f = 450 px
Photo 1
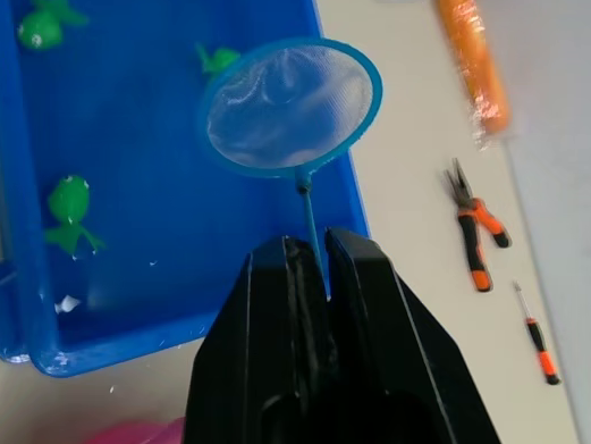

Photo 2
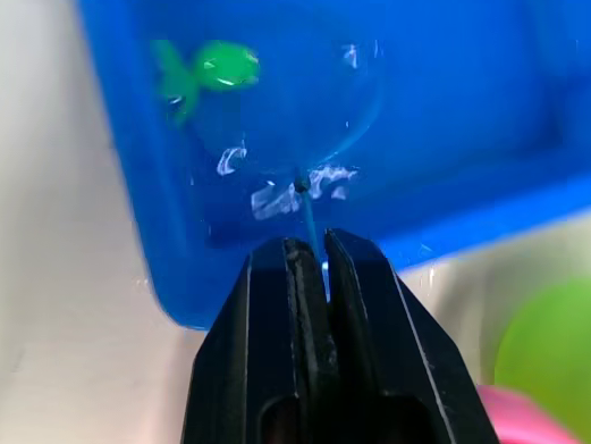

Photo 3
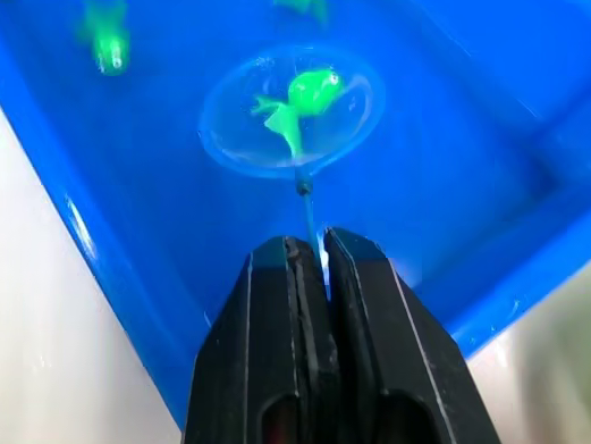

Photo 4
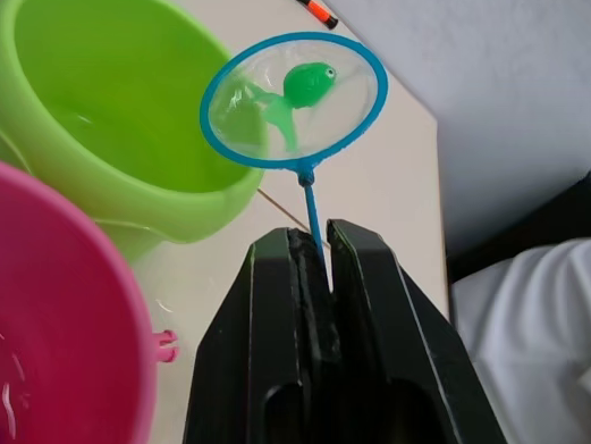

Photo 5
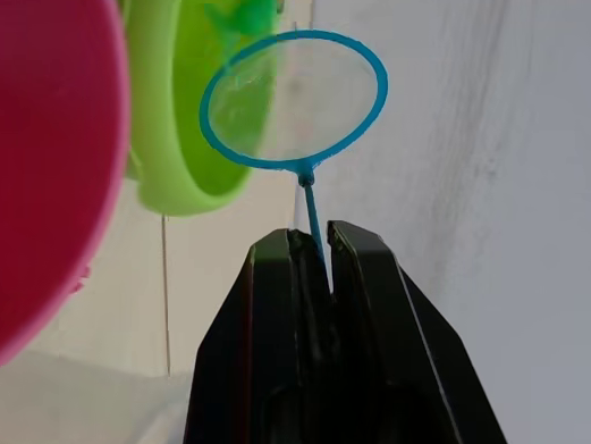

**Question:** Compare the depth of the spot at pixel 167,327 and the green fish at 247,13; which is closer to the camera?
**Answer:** The closer one is the green fish at 247,13.

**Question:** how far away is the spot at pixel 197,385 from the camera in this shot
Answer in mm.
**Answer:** Looks like 61 mm.

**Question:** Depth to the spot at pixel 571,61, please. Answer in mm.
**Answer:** Close to 569 mm.

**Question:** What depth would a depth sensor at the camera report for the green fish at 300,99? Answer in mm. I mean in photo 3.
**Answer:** Depth: 183 mm.

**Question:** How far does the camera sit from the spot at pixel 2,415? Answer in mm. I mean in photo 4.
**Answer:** Roughly 160 mm from the viewpoint.

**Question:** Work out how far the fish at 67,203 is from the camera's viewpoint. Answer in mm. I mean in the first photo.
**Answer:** Roughly 222 mm.

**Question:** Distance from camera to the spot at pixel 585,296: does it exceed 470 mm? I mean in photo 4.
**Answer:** yes

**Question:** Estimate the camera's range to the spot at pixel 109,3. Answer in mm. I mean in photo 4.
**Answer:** The spot at pixel 109,3 sits about 187 mm away.

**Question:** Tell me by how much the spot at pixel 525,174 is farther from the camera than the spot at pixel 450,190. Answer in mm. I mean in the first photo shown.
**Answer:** Estimated 154 mm.

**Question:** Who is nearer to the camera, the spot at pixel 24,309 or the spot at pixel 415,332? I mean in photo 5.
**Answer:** The spot at pixel 415,332 is the nearer one.

